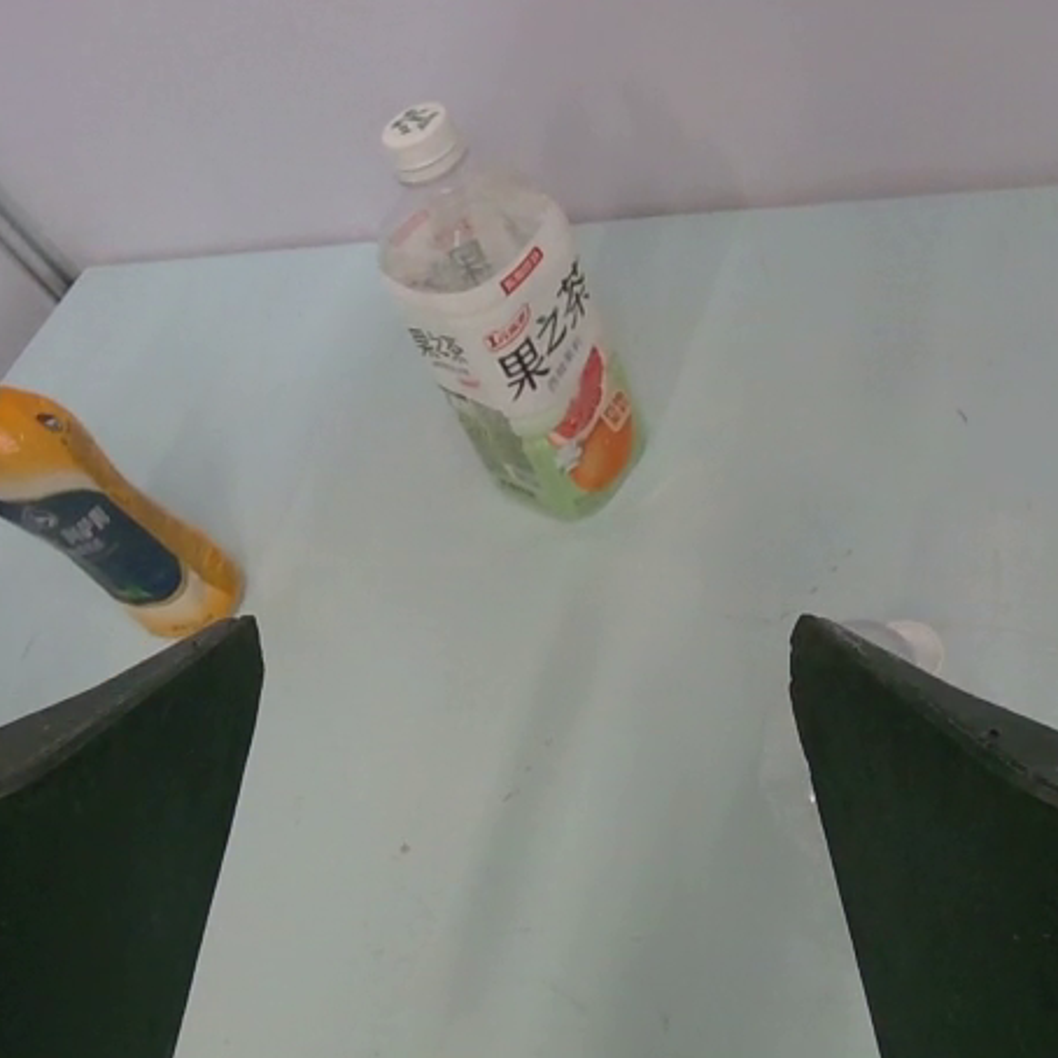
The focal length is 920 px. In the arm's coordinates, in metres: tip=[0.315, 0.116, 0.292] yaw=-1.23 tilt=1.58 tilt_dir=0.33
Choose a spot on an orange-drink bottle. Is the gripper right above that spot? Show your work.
Orange-drink bottle: at (15, 448)
Spot straight below the gripper: (773, 1004)
Error right in the picture ≈ -0.291 m
Error up in the picture ≈ 0.225 m
Picture right, in the arm's axes = (cos(yaw), sin(yaw)) = (cos(-1.23), sin(-1.23)) = (0.334, -0.942)
Picture up, in the arm's axes = (-sin(yaw), cos(yaw)) = (0.942, 0.334)
Move = error right · picture right + error up · picture up = -0.291 · (0.334, -0.942) + 0.225 · (0.942, 0.334) = (0.115, 0.349) m
New position = tip + move = (0.315, 0.116) + (0.115, 0.349) = (0.430, 0.465) m
Length of the move = √(0.115² + 0.349²) = 0.367 m
Lined up (within 0.02 m)? 0.367 ≥ 0.02, so no
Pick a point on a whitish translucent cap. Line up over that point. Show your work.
Whitish translucent cap: at (422, 143)
Spot straight below the gripper: (773, 1004)
Error right in the picture ≈ -0.055 m
Error up in the picture ≈ 0.266 m
Picture right, in the arm's axes = (cos(yaw), sin(yaw)) = (cos(-1.23), sin(-1.23)) = (0.334, -0.942)
Picture up, in the arm's axes = (-sin(yaw), cos(yaw)) = (0.942, 0.334)
Move = error right · picture right + error up · picture up = -0.055 · (0.334, -0.942) + 0.266 · (0.942, 0.334) = (0.232, 0.141) m
New position = tip + move = (0.315, 0.116) + (0.232, 0.141) = (0.547, 0.257) m
Length of the move = √(0.232² + 0.141²) = 0.271 m
Lined up to begin with (within 0.02 m)? 0.271 ≥ 0.02, so no
